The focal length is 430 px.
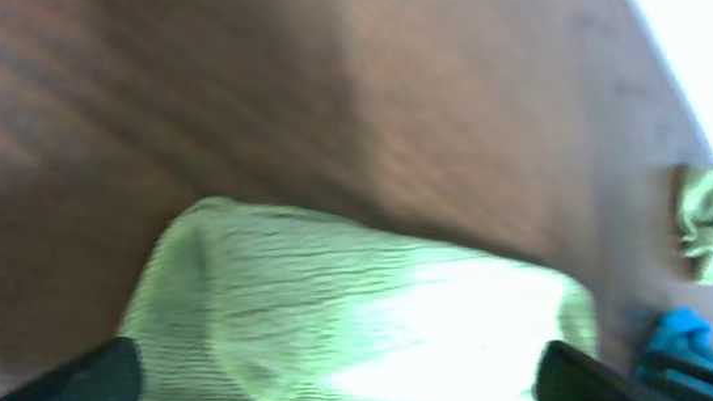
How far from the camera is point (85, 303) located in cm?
12.9

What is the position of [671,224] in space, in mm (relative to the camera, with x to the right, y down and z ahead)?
(397, 31, 552)

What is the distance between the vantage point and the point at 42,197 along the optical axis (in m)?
0.122

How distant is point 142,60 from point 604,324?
44.6 centimetres

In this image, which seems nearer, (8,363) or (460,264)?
(8,363)

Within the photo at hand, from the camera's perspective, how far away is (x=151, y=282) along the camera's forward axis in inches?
5.45

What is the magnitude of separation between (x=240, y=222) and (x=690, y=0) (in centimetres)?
52.7

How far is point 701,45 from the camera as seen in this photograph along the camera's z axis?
502mm

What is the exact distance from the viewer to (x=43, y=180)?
0.122 meters

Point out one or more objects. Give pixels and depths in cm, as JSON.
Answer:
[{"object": "cloth", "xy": [345, 317], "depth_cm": 16.9}]

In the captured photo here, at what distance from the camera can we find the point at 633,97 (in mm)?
449

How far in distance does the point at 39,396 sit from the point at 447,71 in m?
0.235

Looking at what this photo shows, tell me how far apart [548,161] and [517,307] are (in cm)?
13.0

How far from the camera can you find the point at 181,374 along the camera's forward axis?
0.141m

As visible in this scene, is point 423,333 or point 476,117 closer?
point 423,333

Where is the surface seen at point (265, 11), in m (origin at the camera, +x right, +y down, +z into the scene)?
(-0.037, -0.076, 0.170)

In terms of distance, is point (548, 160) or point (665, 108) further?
point (665, 108)

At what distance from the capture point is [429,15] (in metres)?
0.236
